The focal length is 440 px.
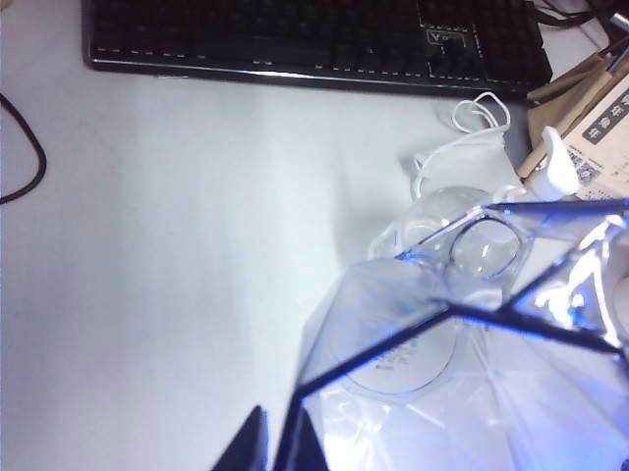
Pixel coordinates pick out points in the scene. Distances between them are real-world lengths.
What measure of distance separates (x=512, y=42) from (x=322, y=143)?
240 millimetres

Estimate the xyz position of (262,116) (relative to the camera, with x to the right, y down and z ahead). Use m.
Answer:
(-0.052, -0.105, 0.389)

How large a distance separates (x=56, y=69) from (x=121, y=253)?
16.2 centimetres

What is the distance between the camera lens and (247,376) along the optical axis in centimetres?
30.4

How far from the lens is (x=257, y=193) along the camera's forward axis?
0.359m

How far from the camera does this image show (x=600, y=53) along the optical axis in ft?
1.288

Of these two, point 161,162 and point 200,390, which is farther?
point 161,162

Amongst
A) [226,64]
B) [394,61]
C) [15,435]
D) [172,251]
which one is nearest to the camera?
[15,435]

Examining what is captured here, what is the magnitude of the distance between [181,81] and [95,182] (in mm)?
115

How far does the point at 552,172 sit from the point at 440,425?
0.177 m

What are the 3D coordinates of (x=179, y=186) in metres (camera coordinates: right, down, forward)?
(-0.110, -0.038, 0.342)

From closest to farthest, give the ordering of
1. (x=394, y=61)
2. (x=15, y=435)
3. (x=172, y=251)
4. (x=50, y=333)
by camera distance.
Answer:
(x=15, y=435) < (x=50, y=333) < (x=172, y=251) < (x=394, y=61)

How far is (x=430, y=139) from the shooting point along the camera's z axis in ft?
1.435

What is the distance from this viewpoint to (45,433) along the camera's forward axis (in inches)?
10.22

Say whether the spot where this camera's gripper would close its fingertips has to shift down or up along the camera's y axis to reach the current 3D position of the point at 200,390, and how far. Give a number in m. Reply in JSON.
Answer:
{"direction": "down", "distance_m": 0.062}

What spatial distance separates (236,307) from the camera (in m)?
0.319

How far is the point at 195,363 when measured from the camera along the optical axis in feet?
0.976

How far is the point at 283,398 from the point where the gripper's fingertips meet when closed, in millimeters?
224

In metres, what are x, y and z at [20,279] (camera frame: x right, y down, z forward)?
(-0.193, 0.027, 0.286)

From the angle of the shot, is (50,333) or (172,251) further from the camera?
(172,251)

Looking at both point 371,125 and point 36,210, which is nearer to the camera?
point 36,210

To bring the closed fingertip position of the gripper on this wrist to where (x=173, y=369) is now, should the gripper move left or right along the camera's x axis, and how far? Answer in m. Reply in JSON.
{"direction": "left", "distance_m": 0.088}

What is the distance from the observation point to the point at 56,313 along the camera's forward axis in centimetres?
28.5

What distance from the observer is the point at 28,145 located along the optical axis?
31.9cm

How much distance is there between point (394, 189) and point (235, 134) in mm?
147

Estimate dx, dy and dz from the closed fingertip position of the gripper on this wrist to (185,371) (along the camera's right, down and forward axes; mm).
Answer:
(-81, 51, 199)

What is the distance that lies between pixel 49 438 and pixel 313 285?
0.624 feet
